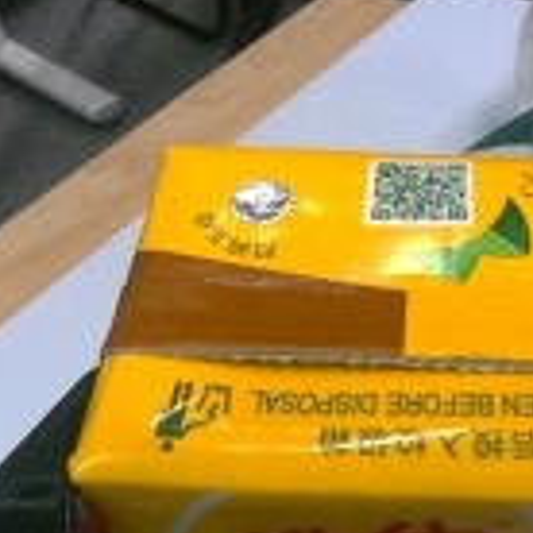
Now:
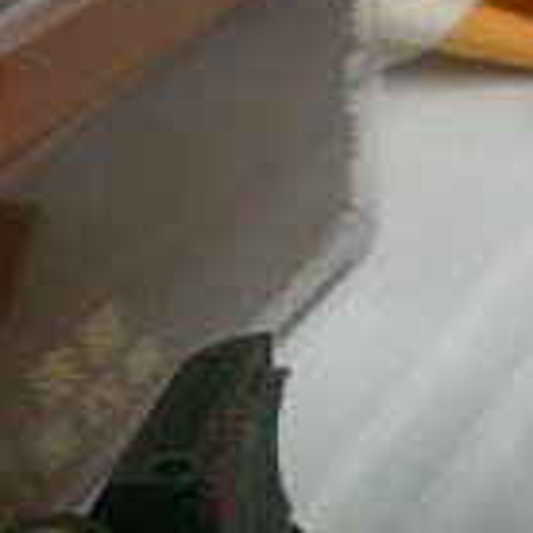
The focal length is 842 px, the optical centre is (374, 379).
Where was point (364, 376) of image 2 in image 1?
out of view
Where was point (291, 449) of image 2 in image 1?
out of view
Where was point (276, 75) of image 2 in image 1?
out of view
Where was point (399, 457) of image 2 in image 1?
out of view
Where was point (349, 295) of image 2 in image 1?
out of view
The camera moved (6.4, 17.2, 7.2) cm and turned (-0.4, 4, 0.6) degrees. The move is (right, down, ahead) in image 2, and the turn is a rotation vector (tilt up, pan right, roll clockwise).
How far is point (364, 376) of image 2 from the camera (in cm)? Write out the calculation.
Match in image 1: out of view, so can't triangulate
Depth by eye ~ 15.0 cm
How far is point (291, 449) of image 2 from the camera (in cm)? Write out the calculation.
Match in image 1: out of view, so can't triangulate
Depth by eye ~ 14.1 cm
